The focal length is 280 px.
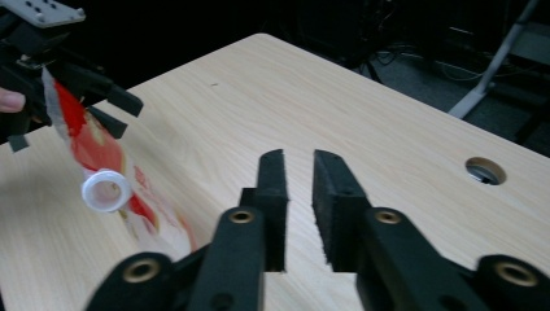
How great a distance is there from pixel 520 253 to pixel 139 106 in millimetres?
457

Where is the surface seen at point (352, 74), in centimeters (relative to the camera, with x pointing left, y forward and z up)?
(-15.0, 53.9, 15.7)

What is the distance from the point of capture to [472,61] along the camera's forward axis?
163.2 cm

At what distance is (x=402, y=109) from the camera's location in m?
0.467

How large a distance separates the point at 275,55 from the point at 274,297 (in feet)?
1.563

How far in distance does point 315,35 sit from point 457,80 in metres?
0.840

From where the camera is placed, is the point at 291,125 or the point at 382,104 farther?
the point at 382,104

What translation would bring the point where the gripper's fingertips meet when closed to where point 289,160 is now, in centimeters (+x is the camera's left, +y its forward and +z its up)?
(-1.4, 28.6, 0.3)

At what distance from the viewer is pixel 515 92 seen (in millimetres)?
1477

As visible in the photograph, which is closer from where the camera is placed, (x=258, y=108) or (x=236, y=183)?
(x=236, y=183)

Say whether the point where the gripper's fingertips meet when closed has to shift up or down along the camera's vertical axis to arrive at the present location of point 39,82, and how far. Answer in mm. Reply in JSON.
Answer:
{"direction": "up", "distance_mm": 77}

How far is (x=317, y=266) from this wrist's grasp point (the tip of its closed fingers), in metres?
0.219

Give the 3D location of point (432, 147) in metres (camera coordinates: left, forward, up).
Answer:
(-0.232, 0.408, 0.013)

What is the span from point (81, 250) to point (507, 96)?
1.888 m

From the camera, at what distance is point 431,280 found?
0.049 m

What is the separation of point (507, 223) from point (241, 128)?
0.365 metres

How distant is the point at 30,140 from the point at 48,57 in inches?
9.25

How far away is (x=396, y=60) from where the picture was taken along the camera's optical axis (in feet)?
5.703

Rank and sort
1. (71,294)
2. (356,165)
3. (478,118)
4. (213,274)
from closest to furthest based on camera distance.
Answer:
(213,274)
(71,294)
(356,165)
(478,118)

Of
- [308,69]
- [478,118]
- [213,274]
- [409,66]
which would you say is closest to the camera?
[213,274]

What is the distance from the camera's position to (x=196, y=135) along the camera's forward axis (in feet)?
1.432

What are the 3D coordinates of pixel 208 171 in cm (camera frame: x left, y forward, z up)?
(9.0, 38.8, -2.1)

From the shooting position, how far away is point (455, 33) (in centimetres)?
167.4

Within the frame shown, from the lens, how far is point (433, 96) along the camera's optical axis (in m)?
1.490

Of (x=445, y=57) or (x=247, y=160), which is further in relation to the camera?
(x=445, y=57)

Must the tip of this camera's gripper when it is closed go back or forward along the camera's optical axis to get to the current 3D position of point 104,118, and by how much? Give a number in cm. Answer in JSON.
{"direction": "forward", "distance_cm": 16.6}

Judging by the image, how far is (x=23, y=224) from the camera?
33.9cm
